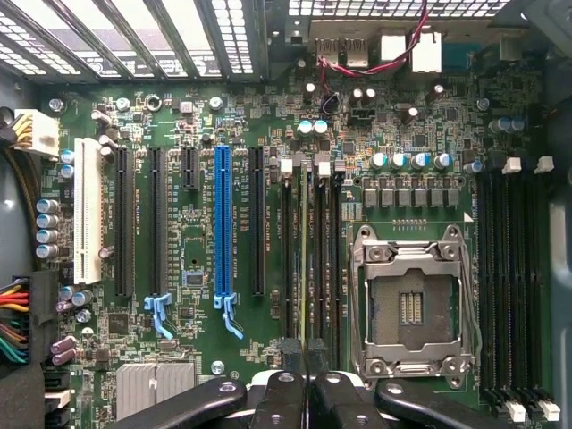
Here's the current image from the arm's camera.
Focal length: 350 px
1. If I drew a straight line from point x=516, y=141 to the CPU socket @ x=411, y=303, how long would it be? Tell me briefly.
Around 4.9 inches.
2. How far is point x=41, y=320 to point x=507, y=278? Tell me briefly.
About 11.0 inches, straight-line.
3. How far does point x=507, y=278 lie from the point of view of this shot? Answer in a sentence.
It's about 8.7 inches away.
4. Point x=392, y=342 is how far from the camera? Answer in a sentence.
The camera is 8.6 inches from point x=392, y=342.
